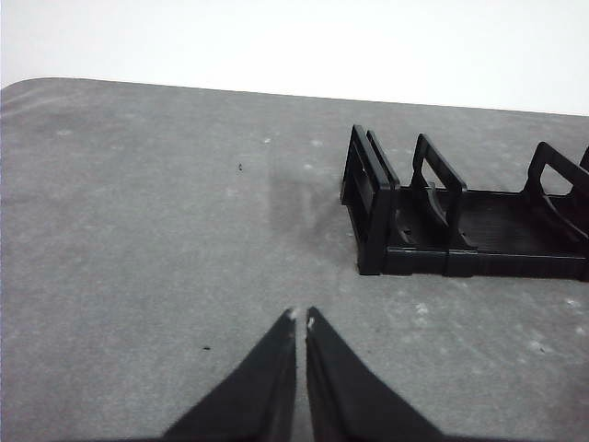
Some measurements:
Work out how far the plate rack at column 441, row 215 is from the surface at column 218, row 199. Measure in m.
0.205 m
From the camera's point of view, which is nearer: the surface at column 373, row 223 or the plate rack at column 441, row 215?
The surface at column 373, row 223
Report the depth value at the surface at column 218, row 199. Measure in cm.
40.2 cm
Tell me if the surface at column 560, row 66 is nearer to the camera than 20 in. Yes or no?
No
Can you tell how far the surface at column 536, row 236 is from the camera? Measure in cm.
39.1 cm
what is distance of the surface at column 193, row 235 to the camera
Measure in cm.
35.0 cm
